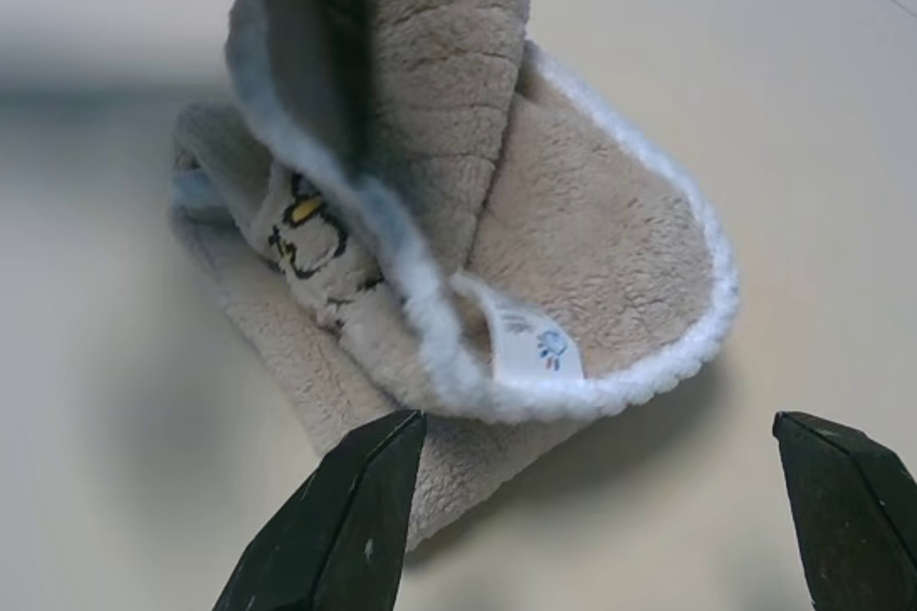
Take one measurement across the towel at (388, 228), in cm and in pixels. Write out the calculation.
True size ≈ 12.3 cm
Endpoints: (239, 327), (594, 93)
Size in pixels = √((594 - 239)² + (327 - 93)²) = 425 px
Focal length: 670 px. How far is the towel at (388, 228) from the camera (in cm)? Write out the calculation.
Depth = focal length × true size / size in pixels = 670 × 12.3 / 425 = 19.4 cm
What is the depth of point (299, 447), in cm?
16.5
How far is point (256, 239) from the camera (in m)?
0.172
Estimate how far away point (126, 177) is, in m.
0.202
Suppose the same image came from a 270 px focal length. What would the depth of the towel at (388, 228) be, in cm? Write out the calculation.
Depth = focal length × true size / size in pixels = 270 × 12.3 / 425 = 7.8 cm
